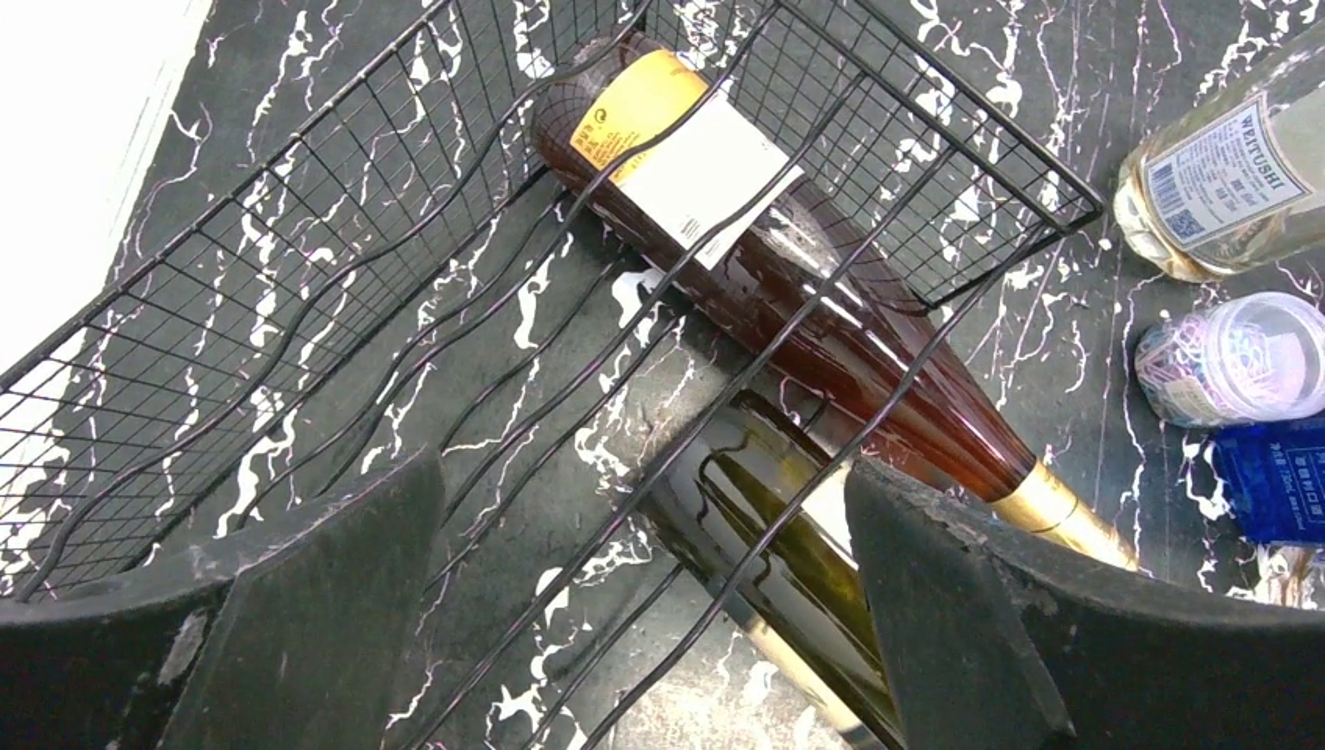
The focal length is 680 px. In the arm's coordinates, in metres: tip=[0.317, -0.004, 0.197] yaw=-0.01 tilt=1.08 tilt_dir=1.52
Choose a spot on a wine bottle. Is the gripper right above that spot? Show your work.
Wine bottle: pixel (683, 183)
Going straight down, the gripper lands at: (614, 491)
Offset right in the picture ~ 0.024 m
Offset up in the picture ~ 0.120 m
Picture right, in the arm's axes = (cos(yaw), sin(yaw)) = (cos(-0.01), sin(-0.01)) = (1.000, -0.010)
Picture up, in the arm's axes = (-sin(yaw), cos(yaw)) = (0.010, 1.000)
Move = offset right * picture right + offset up * picture up = 0.024 * (1.000, -0.010) + 0.120 * (0.010, 1.000) = (0.025, 0.120) m
New position = tip + move = (0.317, -0.004) + (0.025, 0.120) = (0.342, 0.116) m
Distance to move = sqrt(0.025**2 + 0.120**2) = 0.123 m
Lined up (within 0.02 m)? 0.123 >= 0.02, so no
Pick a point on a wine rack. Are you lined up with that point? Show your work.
Wine rack: pixel (402, 194)
Going straight down, the gripper lands at: (614, 491)
Offset right in the picture ~ -0.111 m
Offset up in the picture ~ 0.150 m
Picture right, in the arm's axes = (cos(yaw), sin(yaw)) = (cos(-0.01), sin(-0.01)) = (1.000, -0.010)
Picture up, in the arm's axes = (-sin(yaw), cos(yaw)) = (0.010, 1.000)
Move = offset right * picture right + offset up * picture up = -0.111 * (1.000, -0.010) + 0.150 * (0.010, 1.000) = (-0.110, 0.151) m
New position = tip + move = (0.317, -0.004) + (-0.110, 0.151) = (0.207, 0.147) m
Distance to move = sqrt((-0.110)**2 + 0.151**2) = 0.187 m
Lined up (within 0.02 m)? 0.187 >= 0.02, so no
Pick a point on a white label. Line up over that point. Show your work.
White label: pixel (1221, 180)
Going straight down, the gripper lands at: (614, 491)
Offset right in the picture ~ 0.274 m
Offset up in the picture ~ 0.139 m
Picture right, in the arm's axes = (cos(yaw), sin(yaw)) = (cos(-0.01), sin(-0.01)) = (1.000, -0.010)
Picture up, in the arm's axes = (-sin(yaw), cos(yaw)) = (0.010, 1.000)
Move = offset right * picture right + offset up * picture up = 0.274 * (1.000, -0.010) + 0.139 * (0.010, 1.000) = (0.275, 0.136) m
New position = tip + move = (0.317, -0.004) + (0.275, 0.136) = (0.592, 0.132) m
Distance to move = sqrt(0.275**2 + 0.136**2) = 0.307 m
Already lined up (within 0.02 m)? 0.307 >= 0.02, so no
